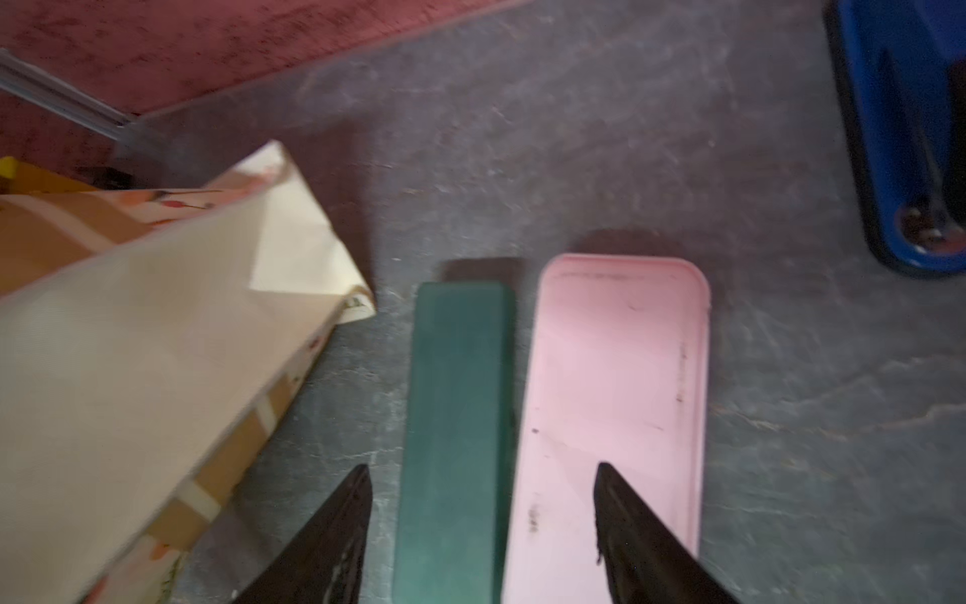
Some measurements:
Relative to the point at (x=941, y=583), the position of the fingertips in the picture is higher.
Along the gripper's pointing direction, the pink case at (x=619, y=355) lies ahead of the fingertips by 0.09 metres.
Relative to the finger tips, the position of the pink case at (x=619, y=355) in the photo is higher.
